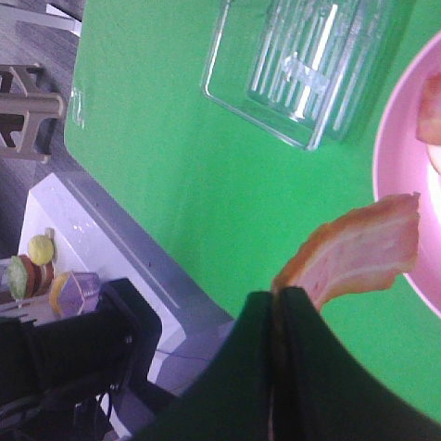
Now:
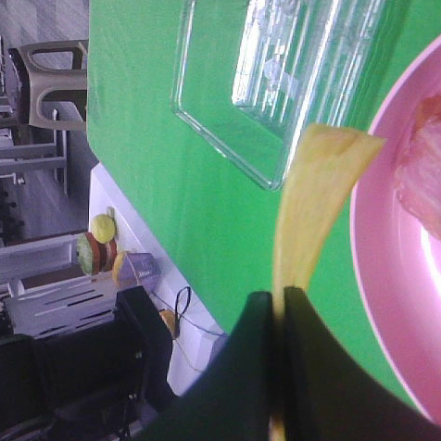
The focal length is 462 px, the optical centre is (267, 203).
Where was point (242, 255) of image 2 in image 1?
[247, 228]
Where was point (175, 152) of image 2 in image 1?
[177, 144]
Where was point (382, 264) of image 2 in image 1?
hidden
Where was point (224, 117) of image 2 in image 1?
[236, 107]
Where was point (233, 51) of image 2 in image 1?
[250, 51]
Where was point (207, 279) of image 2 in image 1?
[205, 258]
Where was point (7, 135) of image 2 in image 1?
out of view
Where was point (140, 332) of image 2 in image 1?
[128, 317]
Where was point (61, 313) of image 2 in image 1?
out of view
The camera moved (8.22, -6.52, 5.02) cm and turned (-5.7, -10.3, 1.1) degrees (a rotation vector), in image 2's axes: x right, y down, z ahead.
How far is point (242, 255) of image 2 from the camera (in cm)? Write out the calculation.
In image 1: (247, 228)
Lens distortion: small
Without the rotation = (247, 228) rotated by (5.7, 10.3, -1.1) degrees = (331, 181)
Parallax in x = 331 - 242 = 89 px
Pixels from centre = 331 - 267 = 64 px
Depth = (focal length * move right - pixels from centre * move ahead) / parallax = (462 * 8.22 - 64 * 5.02) / 89 = (3797.64 - 321.28) / 89 = 3476.36 / 89 = 39.1 cm
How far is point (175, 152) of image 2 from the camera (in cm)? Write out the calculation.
In image 1: (177, 144)
Lens distortion: small
Without the rotation = (177, 144) rotated by (5.7, 10.3, -1.1) degrees = (259, 99)
Parallax in x = 259 - 175 = 84 px
Pixels from centre = 259 - 267 = -8 px
Depth = (focal length * move right - pixels from centre * move ahead) / parallax = (462 * 8.22 - (-8) * 5.02) / 84 = (3797.64 - (-40.16)) / 84 = 3837.8 / 84 = 45.7 cm
